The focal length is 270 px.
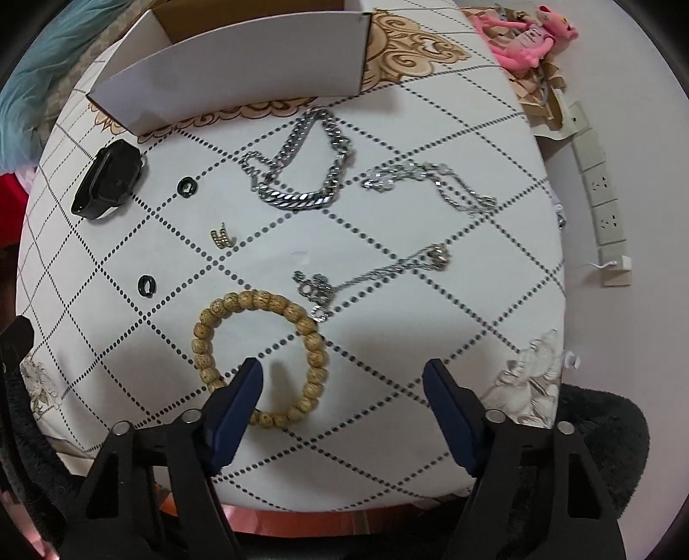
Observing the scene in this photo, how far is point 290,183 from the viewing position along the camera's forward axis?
0.138 m

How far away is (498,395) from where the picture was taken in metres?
0.137

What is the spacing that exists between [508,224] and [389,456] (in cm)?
16.1

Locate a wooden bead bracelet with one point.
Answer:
(202,340)

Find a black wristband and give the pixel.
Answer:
[107, 181]

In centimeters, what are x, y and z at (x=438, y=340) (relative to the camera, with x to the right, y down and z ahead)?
(5.3, 2.6, 13.8)

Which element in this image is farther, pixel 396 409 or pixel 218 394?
pixel 396 409

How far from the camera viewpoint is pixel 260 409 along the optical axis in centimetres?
13.3

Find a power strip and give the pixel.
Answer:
(603,189)

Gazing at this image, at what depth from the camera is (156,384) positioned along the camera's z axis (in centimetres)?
13.1

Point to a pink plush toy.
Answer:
[521,38]

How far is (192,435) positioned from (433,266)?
135 millimetres

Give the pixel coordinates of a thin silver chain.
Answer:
(387, 180)

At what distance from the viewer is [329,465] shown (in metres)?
0.133

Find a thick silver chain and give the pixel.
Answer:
(293, 200)

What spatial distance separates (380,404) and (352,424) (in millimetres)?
19

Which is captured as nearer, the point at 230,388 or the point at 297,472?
the point at 230,388

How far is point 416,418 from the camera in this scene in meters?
0.136

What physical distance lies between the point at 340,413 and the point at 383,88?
20.9 cm

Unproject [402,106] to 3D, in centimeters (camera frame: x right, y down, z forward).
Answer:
(4.0, -12.5, 14.3)

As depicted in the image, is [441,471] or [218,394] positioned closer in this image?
[218,394]

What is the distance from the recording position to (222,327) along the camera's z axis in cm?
13.5

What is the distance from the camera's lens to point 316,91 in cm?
13.5
